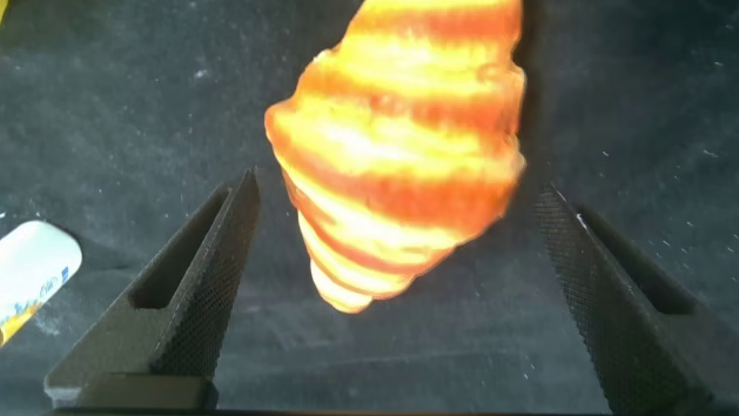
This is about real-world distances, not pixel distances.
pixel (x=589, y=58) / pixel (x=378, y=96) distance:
7.3 centimeters
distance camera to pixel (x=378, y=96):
9.7 centimeters
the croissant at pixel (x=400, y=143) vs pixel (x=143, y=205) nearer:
The croissant at pixel (x=400, y=143)
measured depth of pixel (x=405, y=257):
12.5 centimeters
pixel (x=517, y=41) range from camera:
12.0 centimeters
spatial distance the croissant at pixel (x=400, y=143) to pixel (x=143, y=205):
14.4 centimeters
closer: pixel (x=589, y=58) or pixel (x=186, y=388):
Pixel (x=186, y=388)
